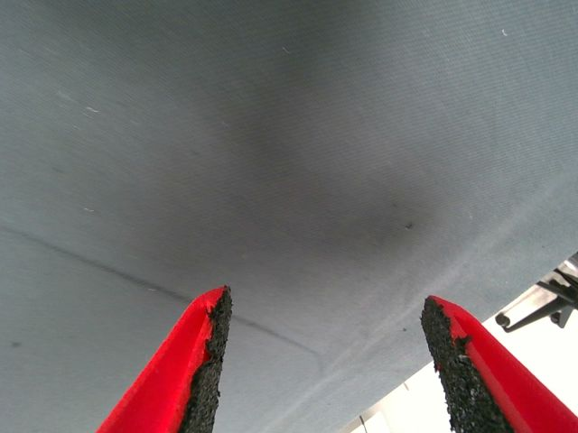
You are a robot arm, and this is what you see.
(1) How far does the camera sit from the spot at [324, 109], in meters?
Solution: Roughly 0.095 meters
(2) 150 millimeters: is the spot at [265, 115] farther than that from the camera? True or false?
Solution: False
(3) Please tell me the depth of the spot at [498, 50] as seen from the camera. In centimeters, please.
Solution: Roughly 9.6 centimeters
